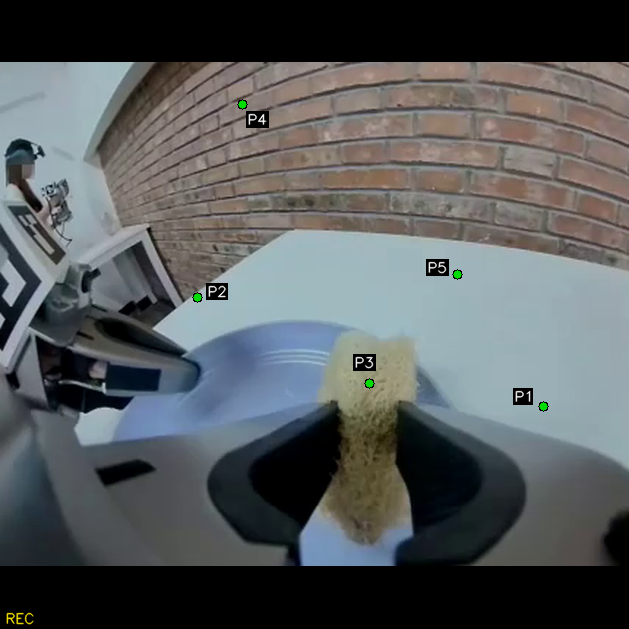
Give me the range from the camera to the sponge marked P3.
Around 10.8 cm
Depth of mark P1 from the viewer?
Around 11.5 cm
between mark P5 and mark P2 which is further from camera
Mark P2
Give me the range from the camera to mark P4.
Around 50.1 cm
